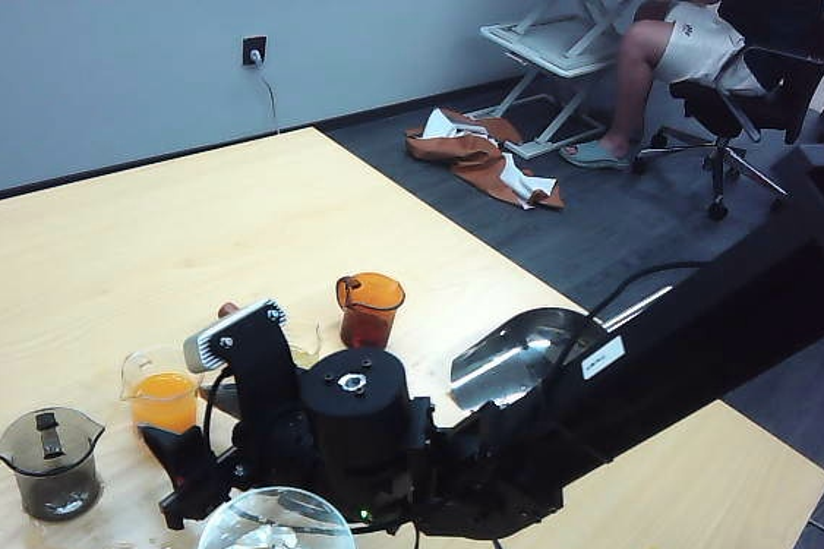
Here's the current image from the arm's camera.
What is the longest dimension of the emptied measuring cup at (47, 445)? In cm, please. 7.7
What's the length of the vector from the orange juice at (164, 396) to the emptied measuring cup at (47, 445)? In cm, please. 9.3
how far away is the emptied measuring cup at (47, 445) from the camera in this shot
In cm, please. 47.6
